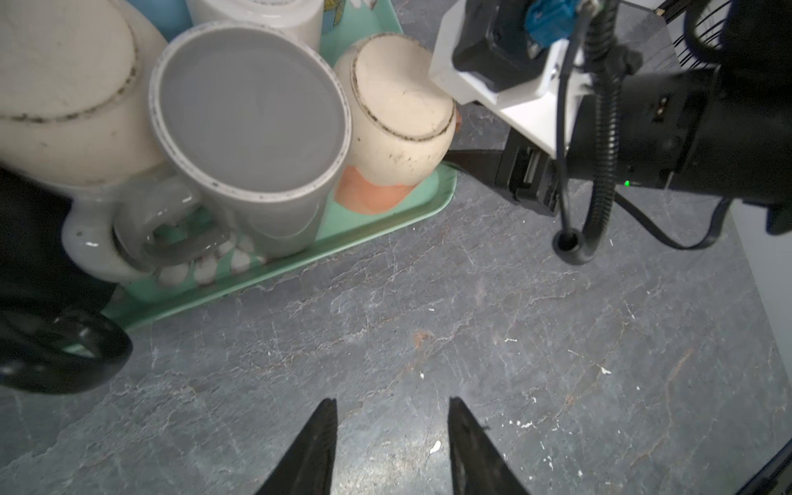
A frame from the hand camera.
Q1. up or down in the picture so the gripper points at the mug located at (251, 119)
A1. up

Q2. Robot self-check: advance 20cm in gripper direction; still short of the green tray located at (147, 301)?
A2. no

Q3. Please say if the green tray is on the left or right of the tool.
A3. left

Q4. Given the gripper's current pointing direction, how far ahead of the fingertips is the mug located at (251, 119)? [centimetres]
A4. 6.1cm

Q5. left/right distance from the fingertips to the mug located at (251, 119)
[centimetres]
A5. left 5.5cm

